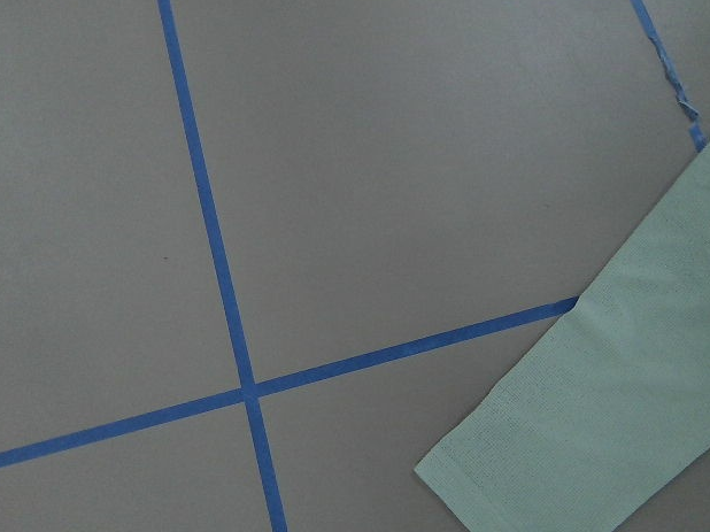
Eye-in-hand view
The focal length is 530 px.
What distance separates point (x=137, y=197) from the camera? Seen from the camera, point (x=137, y=197) lies at a depth of 41.4 centimetres.
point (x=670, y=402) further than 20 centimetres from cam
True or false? true
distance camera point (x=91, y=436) The depth of point (x=91, y=436) is 37.3 centimetres.
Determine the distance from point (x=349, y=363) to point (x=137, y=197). Measured in 3D, the distance from point (x=349, y=363) to point (x=137, y=197) is 20.8 centimetres.
